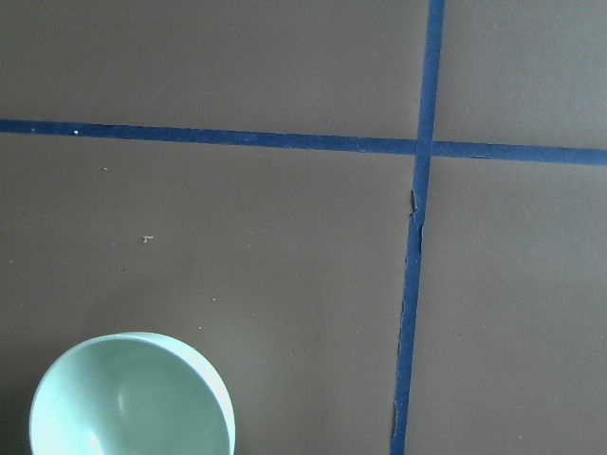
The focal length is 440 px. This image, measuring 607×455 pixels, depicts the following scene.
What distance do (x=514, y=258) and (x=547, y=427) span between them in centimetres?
12.0

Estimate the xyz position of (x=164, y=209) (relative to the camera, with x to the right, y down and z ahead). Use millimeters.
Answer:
(-103, -13, 323)

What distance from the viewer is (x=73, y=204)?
332 millimetres

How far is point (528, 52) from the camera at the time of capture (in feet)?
0.941

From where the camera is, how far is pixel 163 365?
1.043ft

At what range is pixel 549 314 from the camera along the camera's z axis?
0.295 m

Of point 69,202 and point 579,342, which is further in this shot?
point 69,202

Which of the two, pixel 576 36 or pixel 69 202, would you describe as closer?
pixel 576 36

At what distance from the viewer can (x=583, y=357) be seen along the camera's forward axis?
29.4 centimetres

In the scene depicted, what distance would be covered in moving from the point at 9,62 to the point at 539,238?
0.405 m

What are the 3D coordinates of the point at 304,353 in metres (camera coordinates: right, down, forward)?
(0.000, 0.092, 0.317)

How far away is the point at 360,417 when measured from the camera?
12.40 inches

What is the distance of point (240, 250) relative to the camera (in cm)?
31.8

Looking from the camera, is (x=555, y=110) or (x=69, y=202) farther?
(x=69, y=202)

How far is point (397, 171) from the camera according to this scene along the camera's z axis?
0.302m

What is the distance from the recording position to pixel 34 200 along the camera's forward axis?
335 mm

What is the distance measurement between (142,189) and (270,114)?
110 mm

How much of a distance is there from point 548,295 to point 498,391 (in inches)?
2.95

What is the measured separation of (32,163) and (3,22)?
0.109m

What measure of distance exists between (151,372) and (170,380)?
0.050 ft

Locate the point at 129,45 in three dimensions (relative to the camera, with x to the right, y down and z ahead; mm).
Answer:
(-128, -131, 319)
